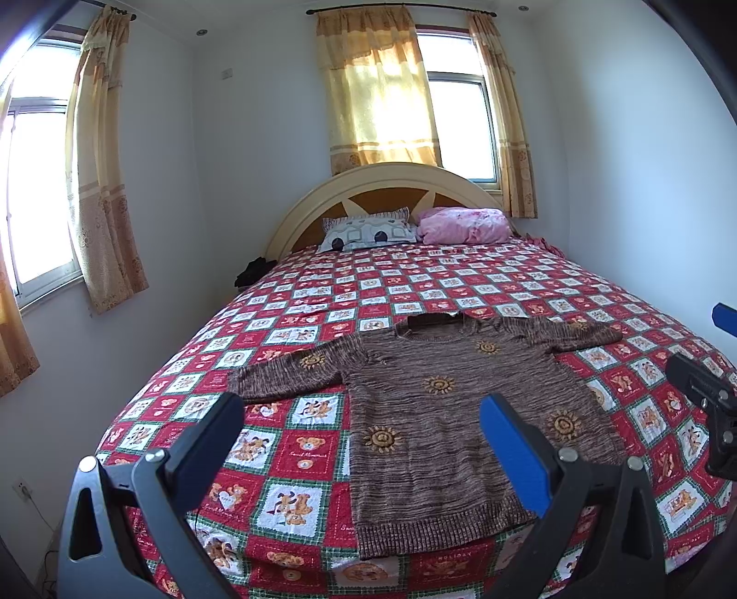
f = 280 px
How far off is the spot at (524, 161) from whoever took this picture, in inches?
In camera coordinates, the spot at (524, 161) has a depth of 63.9 in.

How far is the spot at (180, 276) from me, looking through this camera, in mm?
Along the camera's viewing axis, the spot at (180, 276) is 1625 mm out.

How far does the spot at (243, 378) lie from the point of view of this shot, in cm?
The spot at (243, 378) appears at a camera distance of 55.8 cm.

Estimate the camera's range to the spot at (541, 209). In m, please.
The spot at (541, 209) has a depth from the camera of 1.832 m.

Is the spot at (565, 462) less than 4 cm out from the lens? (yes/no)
No

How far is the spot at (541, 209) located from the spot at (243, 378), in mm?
The distance from the spot at (541, 209) to the spot at (243, 378) is 2358 mm.

